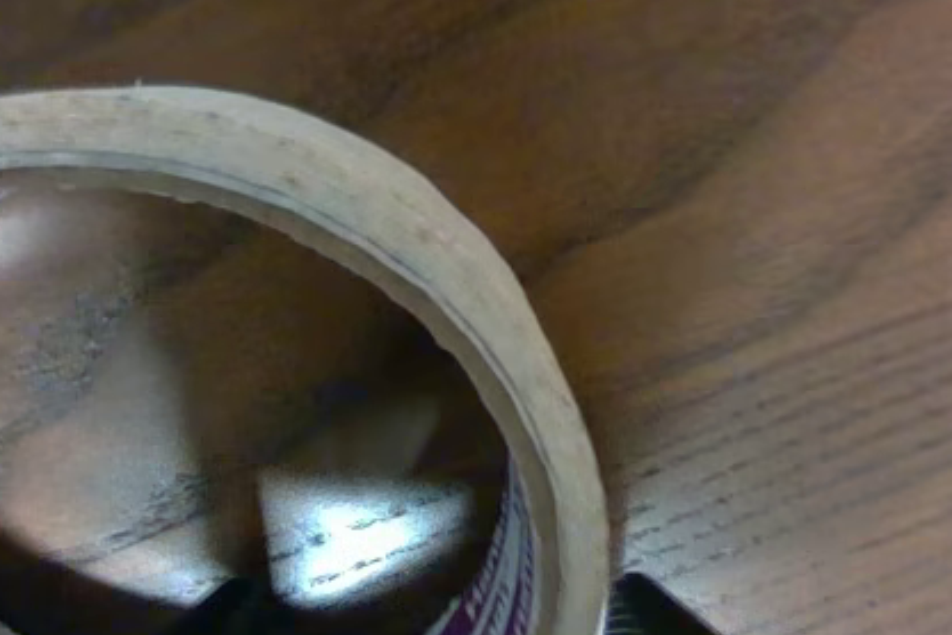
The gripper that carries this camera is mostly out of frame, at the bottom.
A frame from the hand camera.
Q: What about the white tape roll at column 464, row 295, within 10 cm of the jaw tips?
[a] Yes [b] No
A: [a]
